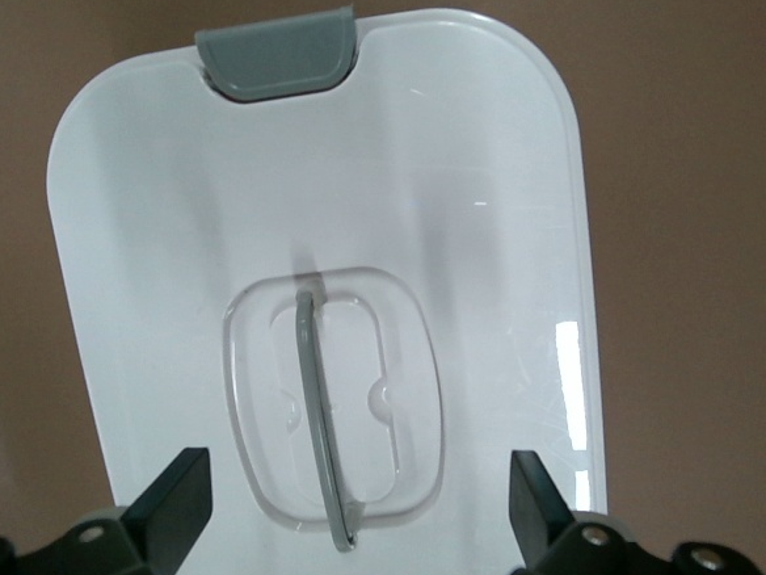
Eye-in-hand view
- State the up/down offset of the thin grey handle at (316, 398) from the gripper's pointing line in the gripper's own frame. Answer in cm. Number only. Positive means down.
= -0.7
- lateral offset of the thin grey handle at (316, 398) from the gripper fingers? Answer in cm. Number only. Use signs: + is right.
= -2.3
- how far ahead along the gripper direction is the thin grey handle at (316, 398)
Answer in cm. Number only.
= 6.2
